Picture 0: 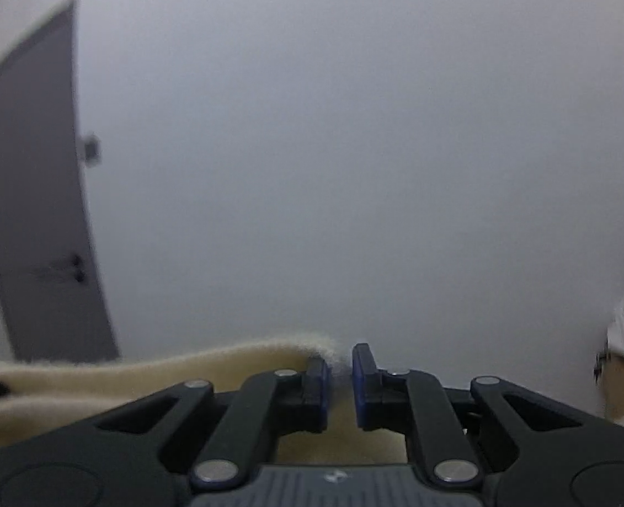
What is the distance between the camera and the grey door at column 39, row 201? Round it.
That's 127cm.
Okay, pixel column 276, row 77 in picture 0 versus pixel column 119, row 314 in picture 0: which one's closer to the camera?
It's pixel column 276, row 77 in picture 0.
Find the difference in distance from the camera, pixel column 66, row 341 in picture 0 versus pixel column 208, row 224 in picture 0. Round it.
Looks like 32cm.
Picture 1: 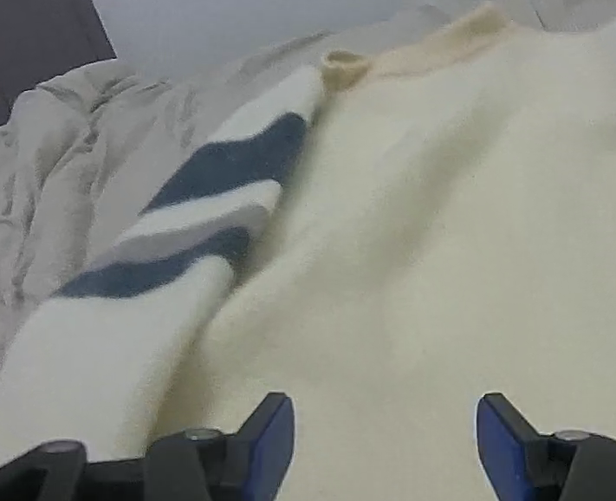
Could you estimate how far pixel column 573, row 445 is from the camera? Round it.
9cm, roughly.
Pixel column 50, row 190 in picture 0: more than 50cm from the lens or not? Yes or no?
yes
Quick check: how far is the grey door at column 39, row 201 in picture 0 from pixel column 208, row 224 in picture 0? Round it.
That's roughly 78cm.
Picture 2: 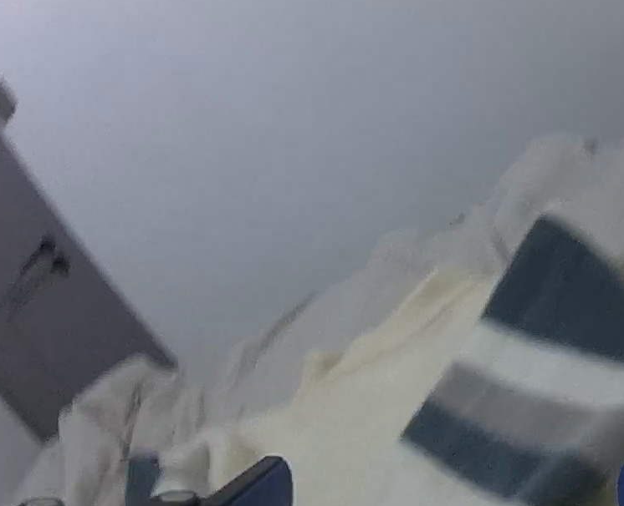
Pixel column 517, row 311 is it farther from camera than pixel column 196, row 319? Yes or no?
no
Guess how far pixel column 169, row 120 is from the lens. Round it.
130cm or so.
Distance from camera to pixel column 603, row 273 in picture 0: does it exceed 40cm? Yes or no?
yes
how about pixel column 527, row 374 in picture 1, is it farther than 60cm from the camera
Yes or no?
no
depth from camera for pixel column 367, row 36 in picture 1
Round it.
76cm or so.
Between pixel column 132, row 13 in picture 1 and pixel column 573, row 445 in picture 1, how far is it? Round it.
Approximately 149cm.
